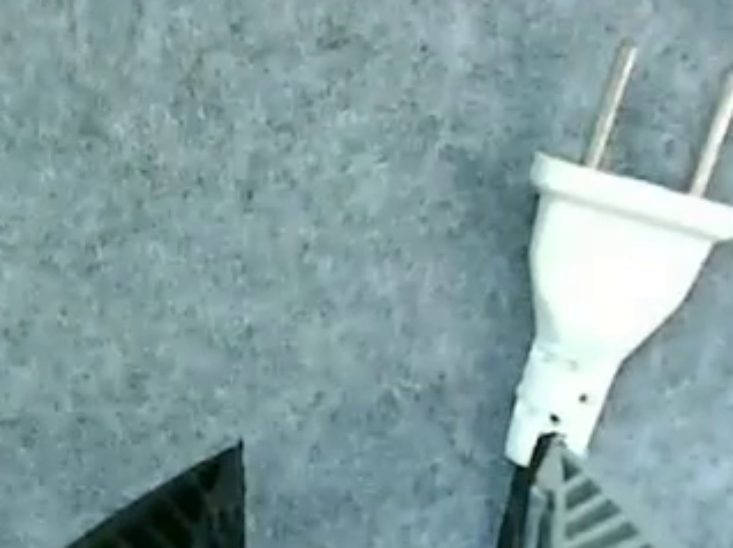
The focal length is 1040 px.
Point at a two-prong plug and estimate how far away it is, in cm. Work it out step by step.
Location: (609, 270)
Edges: (528, 253), (702, 269)
Apparent size = sqrt((702 - 528)**2 + (269 - 253)**2) = 175 px
True size ~ 2.0 cm
Distance from the camera = focal length * true size / apparent size = 1040 * 2.0 / 175 = 11.9 cm
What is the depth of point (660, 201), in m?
0.115
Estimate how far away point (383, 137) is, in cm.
13.6
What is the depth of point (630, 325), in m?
0.121
